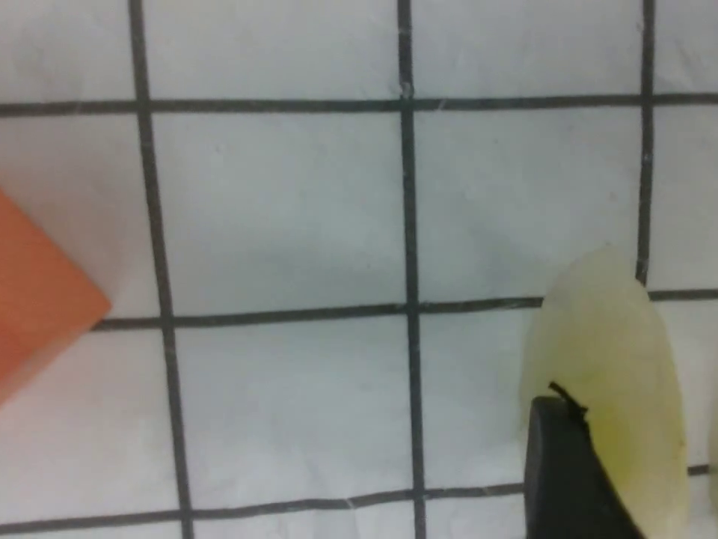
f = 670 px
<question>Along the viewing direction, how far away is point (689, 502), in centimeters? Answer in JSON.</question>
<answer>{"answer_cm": 14.1}</answer>
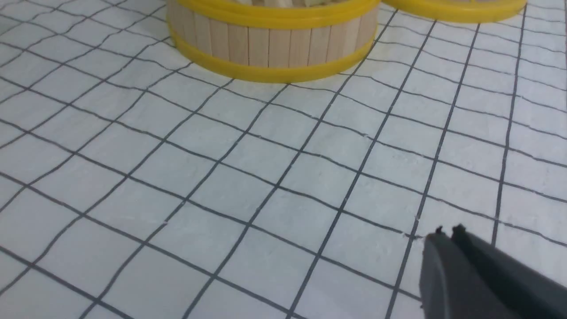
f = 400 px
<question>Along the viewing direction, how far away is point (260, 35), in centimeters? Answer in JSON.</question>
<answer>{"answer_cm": 33.9}</answer>
